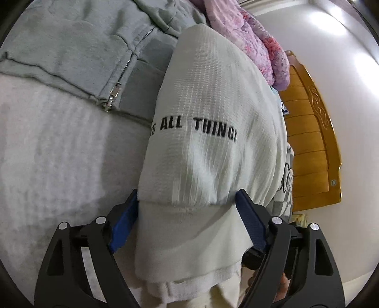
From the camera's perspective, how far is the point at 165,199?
0.09 m

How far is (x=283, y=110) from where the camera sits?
3.590 feet

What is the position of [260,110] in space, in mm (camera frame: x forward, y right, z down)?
(136, 76, -45)

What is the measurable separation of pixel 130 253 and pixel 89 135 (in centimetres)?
10.7

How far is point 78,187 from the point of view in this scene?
0.08 meters

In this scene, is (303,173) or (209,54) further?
(303,173)

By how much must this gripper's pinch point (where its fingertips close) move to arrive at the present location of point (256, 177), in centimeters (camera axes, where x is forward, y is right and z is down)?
(0.8, 7.1, -0.9)

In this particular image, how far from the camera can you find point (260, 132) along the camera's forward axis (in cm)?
13.3

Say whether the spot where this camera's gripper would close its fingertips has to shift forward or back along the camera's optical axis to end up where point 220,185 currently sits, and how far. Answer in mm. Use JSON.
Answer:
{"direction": "back", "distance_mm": 28}

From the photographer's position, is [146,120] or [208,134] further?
[146,120]

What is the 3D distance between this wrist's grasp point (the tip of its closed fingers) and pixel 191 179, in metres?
0.05

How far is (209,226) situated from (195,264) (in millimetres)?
36

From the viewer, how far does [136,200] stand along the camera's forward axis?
0.10 metres

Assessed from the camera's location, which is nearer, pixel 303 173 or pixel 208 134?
pixel 208 134

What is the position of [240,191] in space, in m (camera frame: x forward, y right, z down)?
(0.109, 0.042, 0.031)

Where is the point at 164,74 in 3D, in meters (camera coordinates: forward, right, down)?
(0.166, -0.031, -0.101)

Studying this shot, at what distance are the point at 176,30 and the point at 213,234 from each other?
30.3 centimetres

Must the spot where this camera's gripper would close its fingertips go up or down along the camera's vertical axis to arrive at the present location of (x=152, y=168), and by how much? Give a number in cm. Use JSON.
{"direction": "up", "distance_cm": 2.4}

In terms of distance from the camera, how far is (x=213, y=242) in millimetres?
105

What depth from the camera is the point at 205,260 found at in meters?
0.10

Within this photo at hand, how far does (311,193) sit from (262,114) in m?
1.19

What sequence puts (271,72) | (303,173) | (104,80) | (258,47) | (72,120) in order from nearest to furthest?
1. (72,120)
2. (104,80)
3. (258,47)
4. (271,72)
5. (303,173)

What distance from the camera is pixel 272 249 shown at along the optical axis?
0.05m

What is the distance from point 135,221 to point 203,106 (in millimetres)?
103

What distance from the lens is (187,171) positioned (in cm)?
8.7

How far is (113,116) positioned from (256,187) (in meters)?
0.16

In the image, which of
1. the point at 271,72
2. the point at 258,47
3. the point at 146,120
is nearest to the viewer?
the point at 146,120
